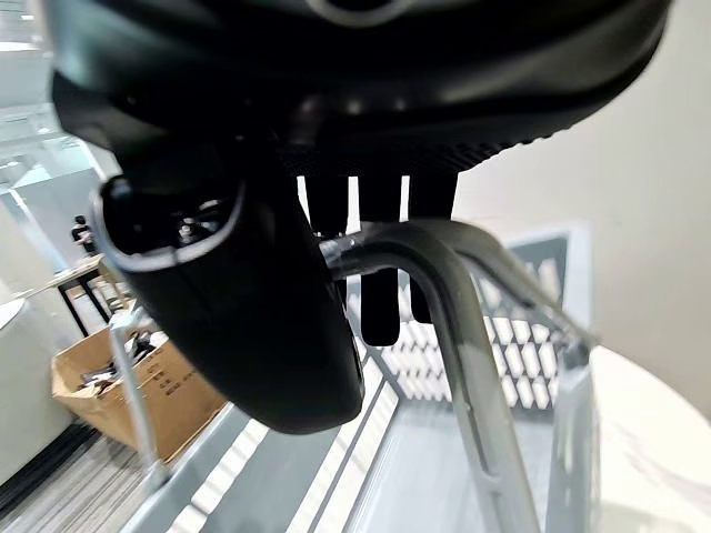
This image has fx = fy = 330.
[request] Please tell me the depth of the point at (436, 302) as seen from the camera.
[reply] Somewhere near 8.6cm.
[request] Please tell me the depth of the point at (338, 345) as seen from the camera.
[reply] Somewhere near 7.6cm.
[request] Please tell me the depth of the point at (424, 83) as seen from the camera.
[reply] Somewhere near 5.2cm.
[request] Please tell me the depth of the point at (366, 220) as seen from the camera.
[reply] Somewhere near 10.0cm.
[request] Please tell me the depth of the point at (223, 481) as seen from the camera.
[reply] Somewhere near 27.3cm.
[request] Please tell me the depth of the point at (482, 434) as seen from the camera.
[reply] Somewhere near 9.1cm.
